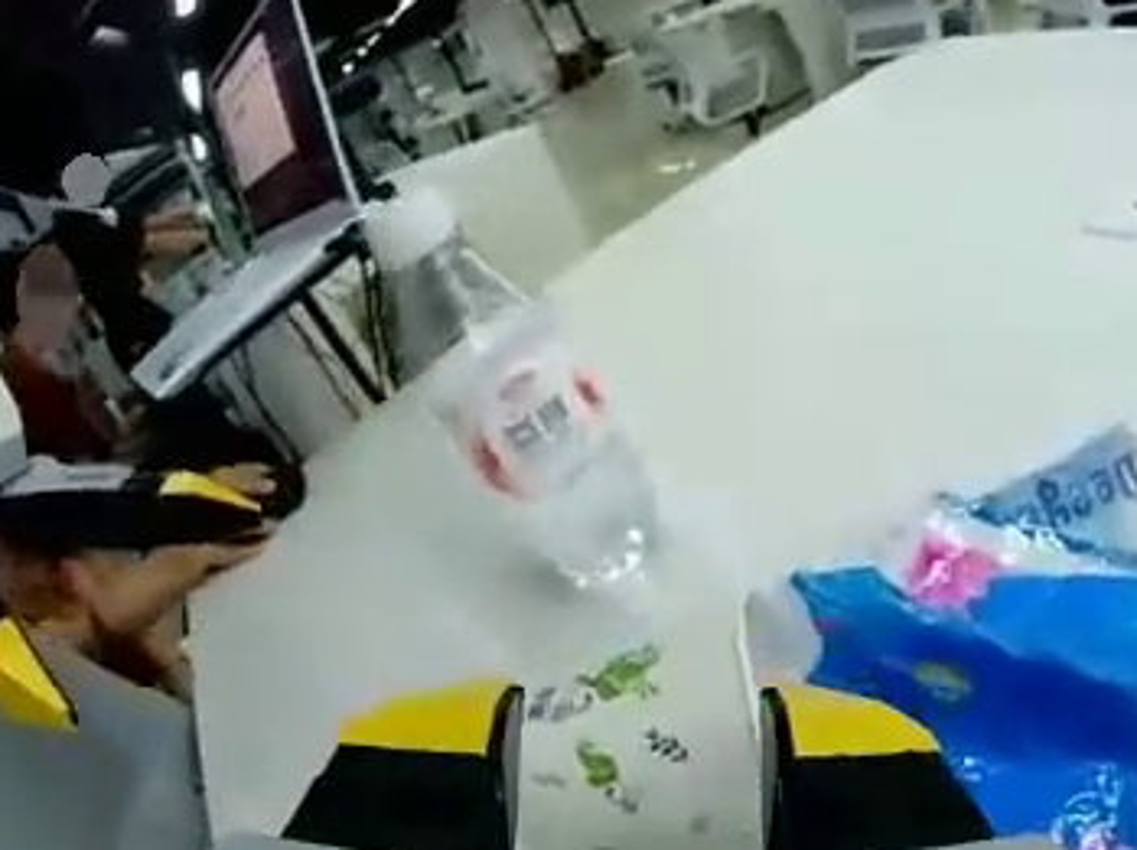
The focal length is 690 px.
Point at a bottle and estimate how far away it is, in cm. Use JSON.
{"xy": [522, 408], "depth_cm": 24.1}
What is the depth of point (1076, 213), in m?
0.37
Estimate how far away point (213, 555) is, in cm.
45.4
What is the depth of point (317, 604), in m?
0.37
